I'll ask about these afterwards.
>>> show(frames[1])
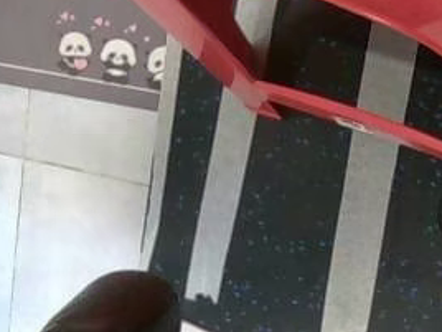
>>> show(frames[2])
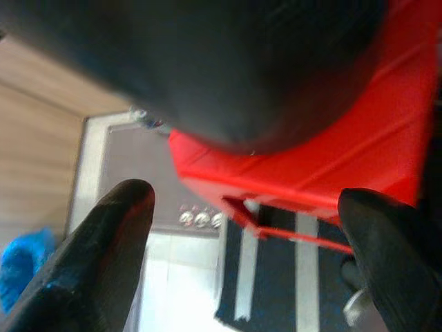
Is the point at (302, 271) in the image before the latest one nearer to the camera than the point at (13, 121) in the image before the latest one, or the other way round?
The point at (302, 271) in the image before the latest one.
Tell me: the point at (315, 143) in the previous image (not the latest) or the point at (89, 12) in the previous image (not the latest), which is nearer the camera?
The point at (315, 143) in the previous image (not the latest).
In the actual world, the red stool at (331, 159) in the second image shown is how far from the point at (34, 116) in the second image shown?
~98.3 centimetres.
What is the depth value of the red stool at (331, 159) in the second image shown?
~25.5 centimetres.
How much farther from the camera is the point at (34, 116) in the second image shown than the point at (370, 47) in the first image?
30.7 centimetres.
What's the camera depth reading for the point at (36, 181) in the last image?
~94.8 centimetres.
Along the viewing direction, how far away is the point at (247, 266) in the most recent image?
~66.6 centimetres.
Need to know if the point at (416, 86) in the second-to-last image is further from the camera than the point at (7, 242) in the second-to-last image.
No.
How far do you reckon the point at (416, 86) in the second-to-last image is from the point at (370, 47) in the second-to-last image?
~5.5 centimetres.
